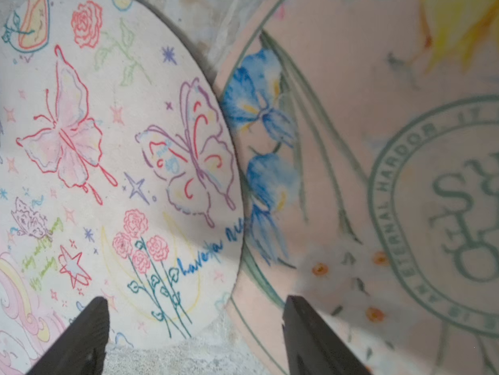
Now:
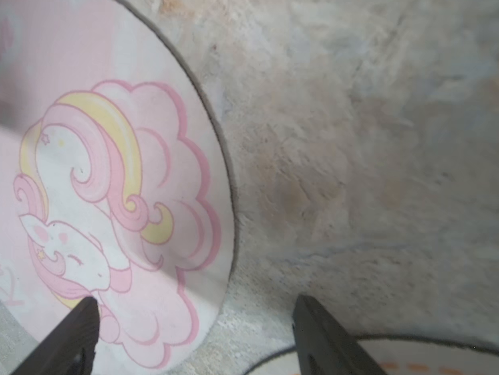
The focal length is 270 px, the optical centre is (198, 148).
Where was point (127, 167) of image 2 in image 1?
[31, 303]
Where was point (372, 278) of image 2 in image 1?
[139, 362]
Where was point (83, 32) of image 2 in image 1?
out of view
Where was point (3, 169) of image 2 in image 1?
out of view
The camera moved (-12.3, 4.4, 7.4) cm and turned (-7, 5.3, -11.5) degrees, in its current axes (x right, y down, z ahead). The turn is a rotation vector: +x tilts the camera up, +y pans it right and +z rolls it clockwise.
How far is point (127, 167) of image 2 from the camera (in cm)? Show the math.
Same point in image 1: (31, 303)
Lens distortion: small, but non-square pixels can throw off triangulation
Depth ≈ 11.6 cm
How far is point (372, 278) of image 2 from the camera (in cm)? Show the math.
Same point in image 1: (139, 362)
Lens distortion: small, but non-square pixels can throw off triangulation
Depth ≈ 8.6 cm
